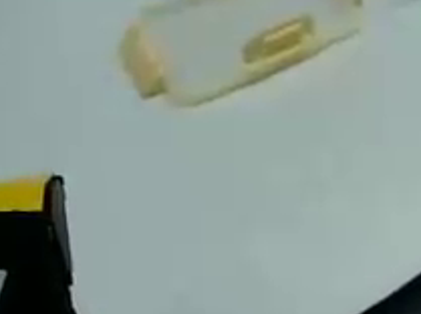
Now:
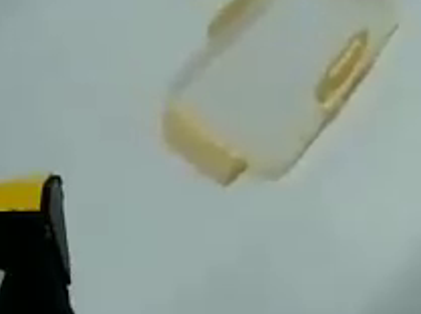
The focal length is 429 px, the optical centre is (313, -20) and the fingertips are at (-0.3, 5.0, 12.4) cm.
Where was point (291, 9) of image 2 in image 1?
out of view
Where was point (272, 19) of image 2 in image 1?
out of view
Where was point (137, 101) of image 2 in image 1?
[111, 15]
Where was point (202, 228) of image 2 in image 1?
[109, 121]
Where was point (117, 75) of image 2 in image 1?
out of view
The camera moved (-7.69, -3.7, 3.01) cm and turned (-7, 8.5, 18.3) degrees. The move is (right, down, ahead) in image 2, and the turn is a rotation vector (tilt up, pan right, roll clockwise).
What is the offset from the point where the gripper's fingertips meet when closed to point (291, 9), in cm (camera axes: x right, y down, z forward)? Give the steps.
Same point in image 1: out of view, so can't triangulate
Depth by eye ≈ 34.8 cm
Right of the camera = (x - centre x) × depth / focal length = (291 - 313) × 34.8 / 429 = -1.8 cm
Down from the camera = (y - centre y) × depth / focal length = (9 - (-20)) × 34.8 / 429 = 2.4 cm
Offset = (right, down, depth) - fingertips = (-1.8, 2.4, 34.8) - (-0.3, 5.0, 12.4) = (-1.5, -2.6, 22.4) cm
Between the fingers? no
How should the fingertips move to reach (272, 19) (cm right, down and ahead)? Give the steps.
Same point in image 1: out of view, so can't triangulate
Depth by eye ≈ 34.1 cm
Right of the camera = (x - centre x) × depth / focal length = (272 - 313) × 34.1 / 429 = -3.3 cm
Down from the camera = (y - centre y) × depth / focal length = (19 - (-20)) × 34.1 / 429 = 3.1 cm
Offset = (right, down, depth) - fingertips = (-3.3, 3.1, 34.1) - (-0.3, 5.0, 12.4) = (-3.0, -1.9, 21.7) cm
Between the fingers? no
